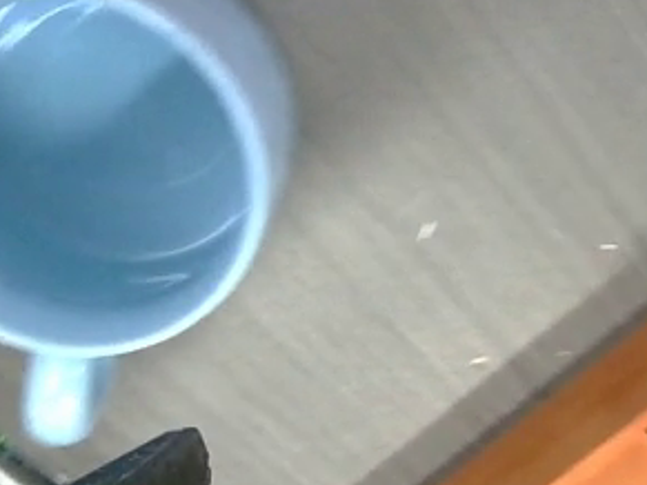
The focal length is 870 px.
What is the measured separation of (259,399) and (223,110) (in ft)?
0.355

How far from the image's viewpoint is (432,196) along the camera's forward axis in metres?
0.312

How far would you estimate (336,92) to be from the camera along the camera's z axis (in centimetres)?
30.2

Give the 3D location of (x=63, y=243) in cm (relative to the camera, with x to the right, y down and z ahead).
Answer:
(-8.4, 0.1, 30.4)

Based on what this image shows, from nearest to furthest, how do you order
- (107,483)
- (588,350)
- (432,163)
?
(107,483) → (432,163) → (588,350)

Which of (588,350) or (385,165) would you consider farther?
(588,350)

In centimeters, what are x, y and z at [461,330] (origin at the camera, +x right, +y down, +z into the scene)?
(5.2, 3.3, 32.8)

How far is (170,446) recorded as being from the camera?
0.140m

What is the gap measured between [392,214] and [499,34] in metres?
0.071

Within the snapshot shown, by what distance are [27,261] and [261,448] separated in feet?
0.381

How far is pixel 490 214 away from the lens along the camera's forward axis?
0.314m

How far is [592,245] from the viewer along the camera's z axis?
1.045ft

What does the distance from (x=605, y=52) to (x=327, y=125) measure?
0.324 feet

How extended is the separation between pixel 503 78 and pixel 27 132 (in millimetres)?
155

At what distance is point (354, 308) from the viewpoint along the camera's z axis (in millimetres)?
325

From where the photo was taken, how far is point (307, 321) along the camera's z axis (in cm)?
32.5

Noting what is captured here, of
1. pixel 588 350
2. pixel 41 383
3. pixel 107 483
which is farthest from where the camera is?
pixel 588 350

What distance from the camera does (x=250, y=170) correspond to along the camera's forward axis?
0.731ft

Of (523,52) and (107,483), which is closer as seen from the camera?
(107,483)

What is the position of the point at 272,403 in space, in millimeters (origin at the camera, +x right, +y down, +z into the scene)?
(-19, 62, 335)

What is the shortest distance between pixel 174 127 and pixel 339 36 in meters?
0.061

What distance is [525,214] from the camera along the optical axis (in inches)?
12.39
